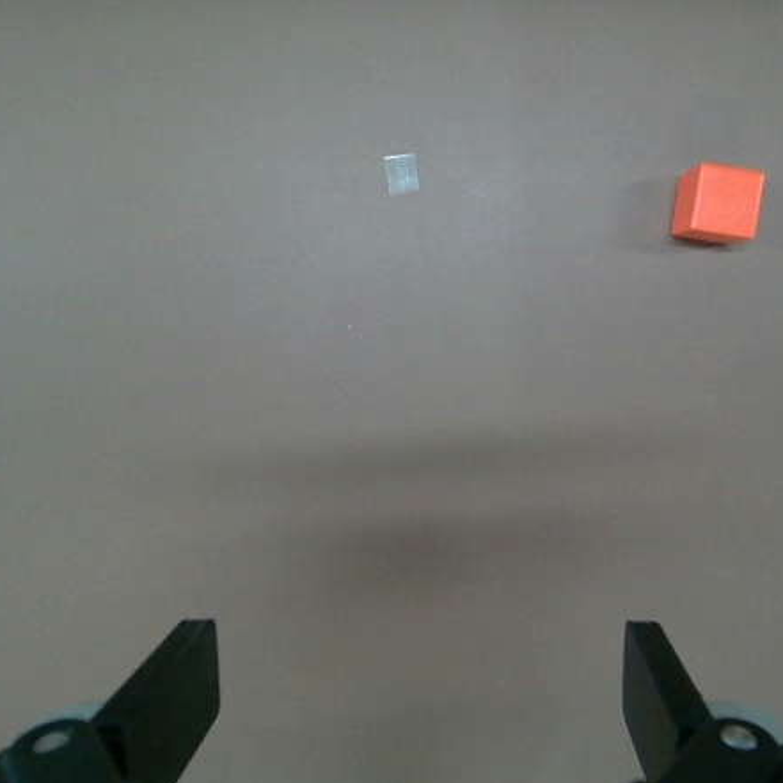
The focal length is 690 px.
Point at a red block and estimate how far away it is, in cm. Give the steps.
Location: (719, 197)
Opposite edges: (678, 197), (758, 209)
Span in the image = sqrt((758 - 678)**2 + (209 - 197)**2) = 81 px
Actual span ~ 6.1 cm
Depth = focal length * actual span / span in the image = 690 * 6.1 / 81 = 52.0 cm
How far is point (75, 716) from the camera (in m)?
0.59
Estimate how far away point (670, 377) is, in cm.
57.0
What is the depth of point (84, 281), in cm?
54.8
